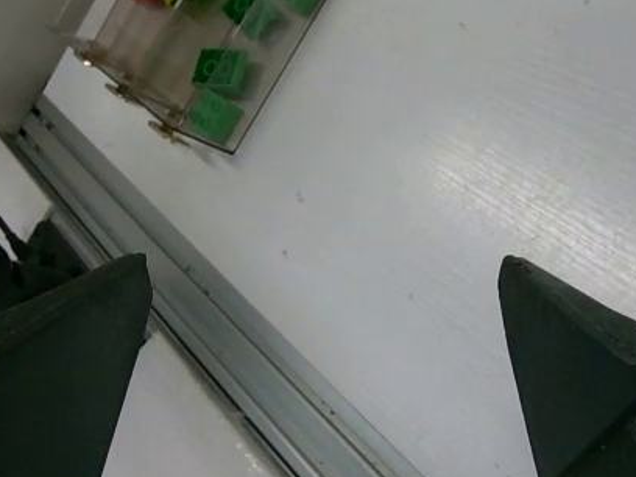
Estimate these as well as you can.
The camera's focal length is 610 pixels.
Question: the spot at pixel (x=264, y=25) further from lens than the spot at pixel (x=109, y=427)
Write 1 for yes and 0 for no.
Answer: 1

Question: Which one's further back, the spot at pixel (x=289, y=200) or the spot at pixel (x=141, y=276)?
Answer: the spot at pixel (x=289, y=200)

Question: Let me know the depth of the spot at pixel (x=268, y=421).
Answer: 42.2 centimeters

Question: Find the real distance, not the image one, between the spot at pixel (x=463, y=5) and the spot at pixel (x=289, y=200).
Answer: 18.0 centimeters

